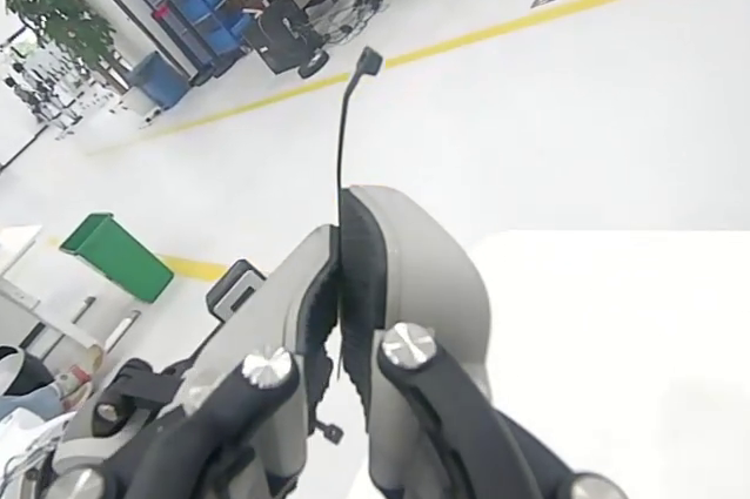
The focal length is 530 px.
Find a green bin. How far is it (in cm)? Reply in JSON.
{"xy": [100, 241], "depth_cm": 238.4}
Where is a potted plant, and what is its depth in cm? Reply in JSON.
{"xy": [38, 0], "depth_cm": 475.9}
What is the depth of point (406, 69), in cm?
275.2
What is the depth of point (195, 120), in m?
4.44
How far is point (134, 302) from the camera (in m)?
2.71
